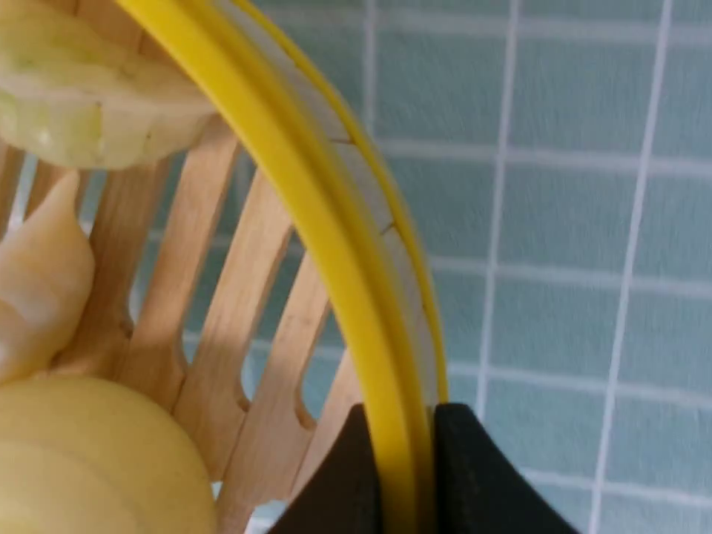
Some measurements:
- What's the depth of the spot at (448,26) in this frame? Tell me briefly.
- Around 9.0 inches.
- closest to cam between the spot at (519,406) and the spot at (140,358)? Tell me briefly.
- The spot at (140,358), it seems.
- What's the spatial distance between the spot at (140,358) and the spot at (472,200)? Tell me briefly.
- Around 5.7 inches, point to point.
